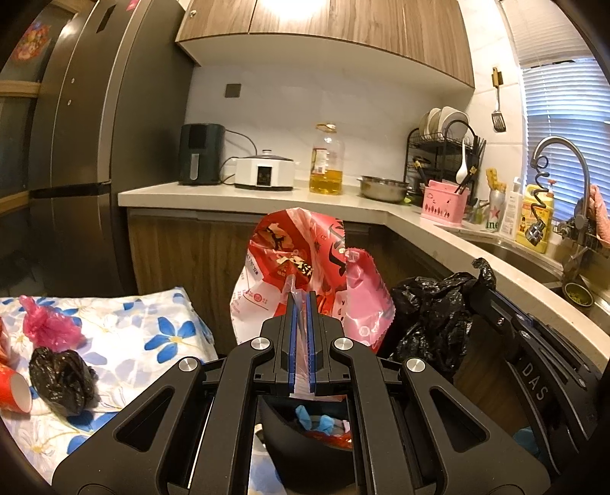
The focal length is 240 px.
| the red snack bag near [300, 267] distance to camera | 16 cm. |
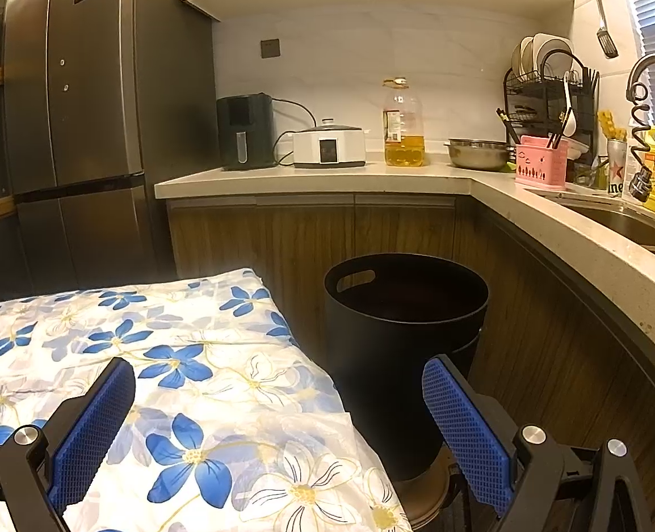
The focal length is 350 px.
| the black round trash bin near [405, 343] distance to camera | 36 cm. |
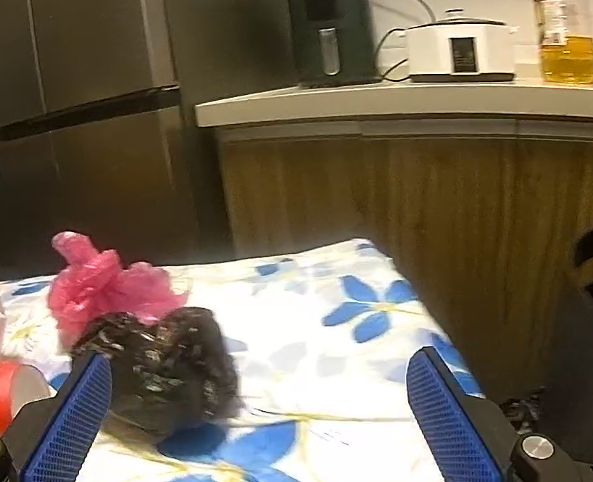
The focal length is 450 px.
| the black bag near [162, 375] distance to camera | 21 cm. |
